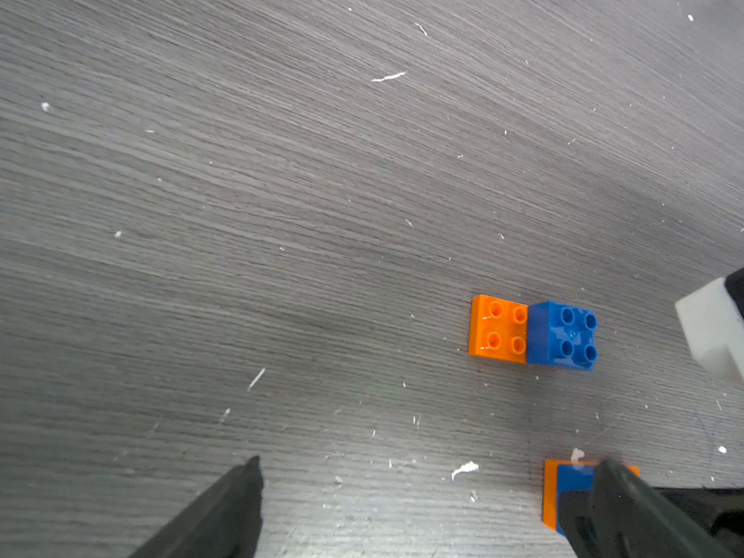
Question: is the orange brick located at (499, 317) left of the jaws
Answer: no

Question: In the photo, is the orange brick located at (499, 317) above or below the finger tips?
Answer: above

